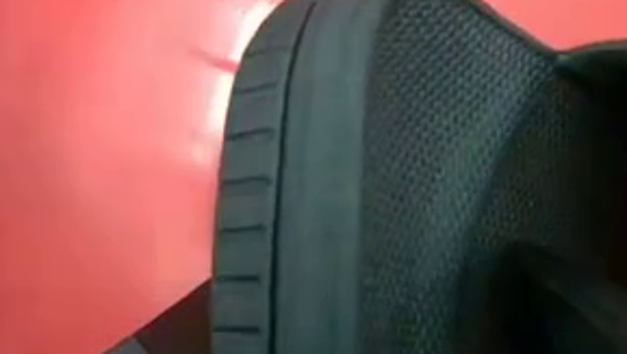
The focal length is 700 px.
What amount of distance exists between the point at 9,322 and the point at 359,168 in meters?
0.194

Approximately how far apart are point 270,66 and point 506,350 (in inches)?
2.13

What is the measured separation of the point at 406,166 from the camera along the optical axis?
90 millimetres

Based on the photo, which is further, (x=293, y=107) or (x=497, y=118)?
(x=497, y=118)

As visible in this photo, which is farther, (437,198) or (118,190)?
(118,190)

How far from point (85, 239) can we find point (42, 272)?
0.060 feet

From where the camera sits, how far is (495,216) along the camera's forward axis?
102 mm

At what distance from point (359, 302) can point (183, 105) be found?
0.158 meters

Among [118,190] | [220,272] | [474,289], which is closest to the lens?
[220,272]

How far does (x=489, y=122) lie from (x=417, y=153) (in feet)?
0.054

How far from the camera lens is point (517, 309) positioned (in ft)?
0.322

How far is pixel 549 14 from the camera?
21.8 cm

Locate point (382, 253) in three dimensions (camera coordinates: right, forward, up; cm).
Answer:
(0.9, 8.6, -0.9)

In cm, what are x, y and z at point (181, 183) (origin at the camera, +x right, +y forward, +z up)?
(-4.2, 22.8, -0.2)

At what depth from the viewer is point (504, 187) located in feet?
0.339

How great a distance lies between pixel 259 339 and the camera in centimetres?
7.5

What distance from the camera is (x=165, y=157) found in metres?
0.228

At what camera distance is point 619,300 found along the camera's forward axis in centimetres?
8.2

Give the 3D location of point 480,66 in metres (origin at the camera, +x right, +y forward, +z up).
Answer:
(0.024, 0.100, 0.016)

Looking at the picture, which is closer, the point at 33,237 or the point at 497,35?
the point at 497,35

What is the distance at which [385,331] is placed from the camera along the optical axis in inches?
3.35

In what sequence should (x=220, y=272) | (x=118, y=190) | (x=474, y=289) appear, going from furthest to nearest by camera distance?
(x=118, y=190)
(x=474, y=289)
(x=220, y=272)

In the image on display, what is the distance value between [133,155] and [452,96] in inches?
6.04
